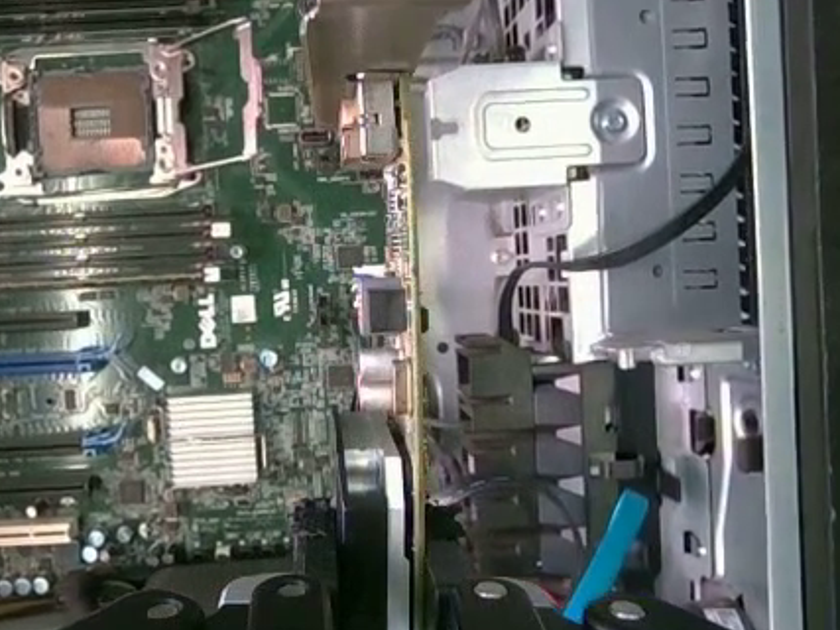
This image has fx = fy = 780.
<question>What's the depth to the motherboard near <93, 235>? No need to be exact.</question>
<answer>The motherboard near <93, 235> sits about 38 cm away.</answer>
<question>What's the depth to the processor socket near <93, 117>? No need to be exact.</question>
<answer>The processor socket near <93, 117> sits about 38 cm away.</answer>
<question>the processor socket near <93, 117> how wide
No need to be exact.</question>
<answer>It measures about 5 cm.</answer>
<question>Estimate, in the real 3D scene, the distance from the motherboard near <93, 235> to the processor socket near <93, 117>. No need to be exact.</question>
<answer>They're about 6 cm apart.</answer>
